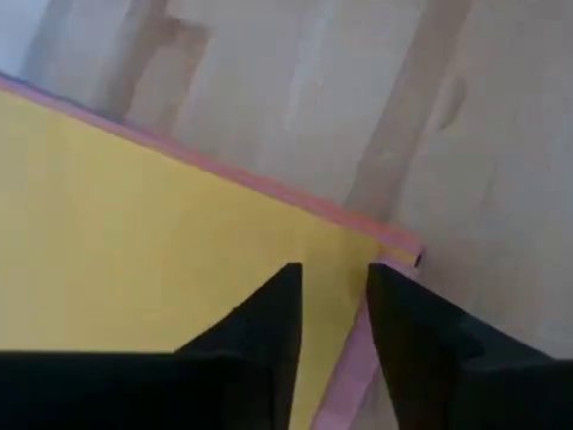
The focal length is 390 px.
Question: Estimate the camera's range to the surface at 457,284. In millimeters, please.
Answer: Approximately 113 mm

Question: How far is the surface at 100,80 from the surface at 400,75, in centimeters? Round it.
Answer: Approximately 12 cm

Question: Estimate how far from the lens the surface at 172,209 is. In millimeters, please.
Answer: Approximately 137 mm

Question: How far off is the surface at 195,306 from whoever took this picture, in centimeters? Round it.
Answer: Approximately 13 cm

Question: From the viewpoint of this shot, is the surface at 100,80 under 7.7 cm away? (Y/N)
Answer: N

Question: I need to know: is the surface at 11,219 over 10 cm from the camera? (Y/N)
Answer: Y

